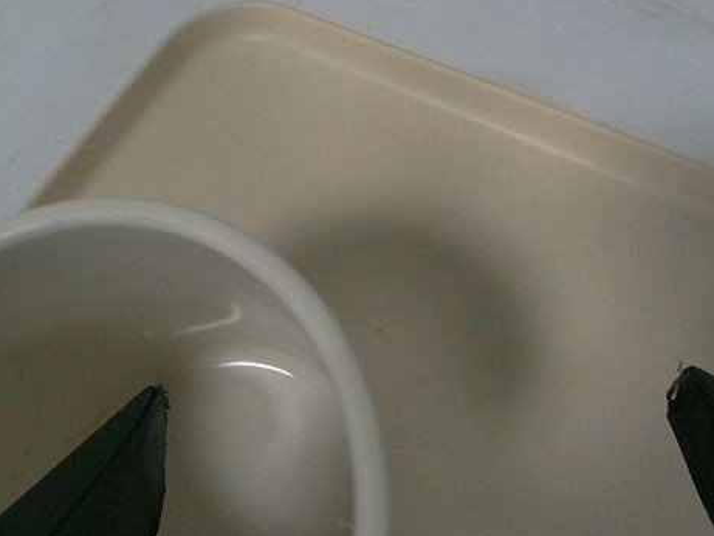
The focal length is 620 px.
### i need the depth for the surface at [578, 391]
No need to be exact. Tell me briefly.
The surface at [578, 391] is at a depth of 0.17 metres.

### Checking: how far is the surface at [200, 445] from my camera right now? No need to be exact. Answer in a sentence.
From the lens, the surface at [200, 445] is about 0.17 metres away.

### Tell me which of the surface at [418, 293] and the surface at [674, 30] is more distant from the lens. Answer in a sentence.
Of the surface at [418, 293] and the surface at [674, 30], the one with the larger depth is the surface at [674, 30].

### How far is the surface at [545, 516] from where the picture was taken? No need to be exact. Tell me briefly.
The surface at [545, 516] sits 0.16 metres from the camera.

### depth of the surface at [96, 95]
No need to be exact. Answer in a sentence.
Looking through the camera, the surface at [96, 95] is about 0.22 metres away.

